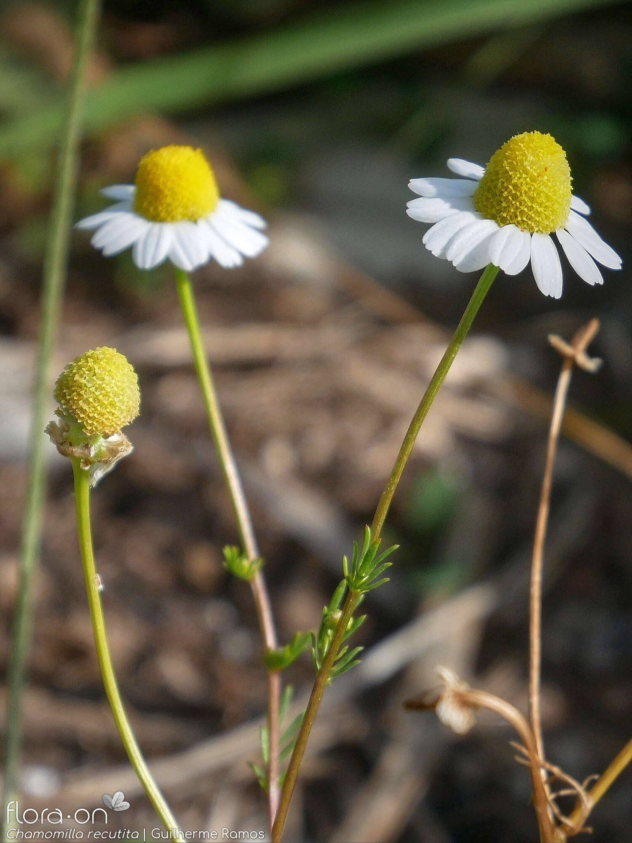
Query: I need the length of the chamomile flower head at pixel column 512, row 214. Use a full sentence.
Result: The estimated length of the chamomile flower head at pixel column 512, row 214 is 21 mm.
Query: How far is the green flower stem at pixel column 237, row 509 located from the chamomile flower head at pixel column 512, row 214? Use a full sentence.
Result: The green flower stem at pixel column 237, row 509 and the chamomile flower head at pixel column 512, row 214 sit about 40 mm from each other.
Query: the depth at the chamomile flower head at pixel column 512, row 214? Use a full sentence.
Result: In this image, the depth of the chamomile flower head at pixel column 512, row 214 is roughly 120 mm.
